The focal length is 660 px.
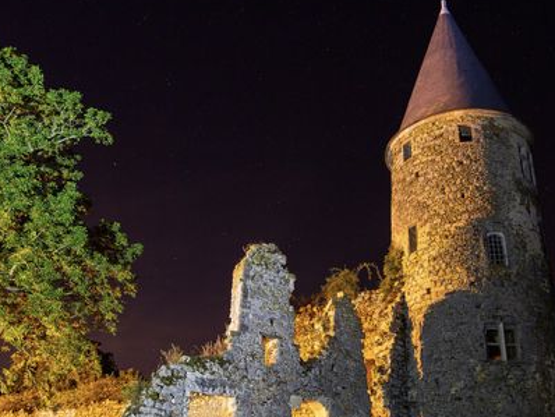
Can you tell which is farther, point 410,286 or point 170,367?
point 410,286

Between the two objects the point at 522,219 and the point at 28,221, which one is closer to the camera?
the point at 28,221

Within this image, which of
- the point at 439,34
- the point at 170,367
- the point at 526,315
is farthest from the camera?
the point at 439,34

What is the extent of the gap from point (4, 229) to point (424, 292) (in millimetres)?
12608

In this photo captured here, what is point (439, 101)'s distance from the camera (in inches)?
949

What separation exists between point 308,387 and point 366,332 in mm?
4677

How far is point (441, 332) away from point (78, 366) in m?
10.8

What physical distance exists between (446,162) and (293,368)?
9.30 meters

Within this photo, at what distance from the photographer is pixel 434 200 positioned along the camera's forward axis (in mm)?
22438

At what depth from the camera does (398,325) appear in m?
21.7

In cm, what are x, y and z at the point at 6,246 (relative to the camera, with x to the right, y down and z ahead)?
(-651, 92, 1670)

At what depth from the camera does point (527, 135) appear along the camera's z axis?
23.9m

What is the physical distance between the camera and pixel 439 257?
70.6 feet

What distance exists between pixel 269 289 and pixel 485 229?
7.89 meters

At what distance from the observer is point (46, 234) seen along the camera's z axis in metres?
17.0

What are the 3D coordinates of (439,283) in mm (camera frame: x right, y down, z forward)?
(5332, 2471, 21196)

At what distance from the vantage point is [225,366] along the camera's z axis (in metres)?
16.8

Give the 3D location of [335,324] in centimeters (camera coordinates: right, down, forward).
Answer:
(181, 359, 2033)

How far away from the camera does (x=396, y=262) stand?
23021 mm

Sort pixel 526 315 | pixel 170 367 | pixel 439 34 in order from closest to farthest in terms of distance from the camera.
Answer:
pixel 170 367 < pixel 526 315 < pixel 439 34

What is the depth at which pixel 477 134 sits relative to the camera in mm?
22941

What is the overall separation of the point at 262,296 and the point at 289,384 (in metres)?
2.51

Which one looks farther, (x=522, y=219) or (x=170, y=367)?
(x=522, y=219)
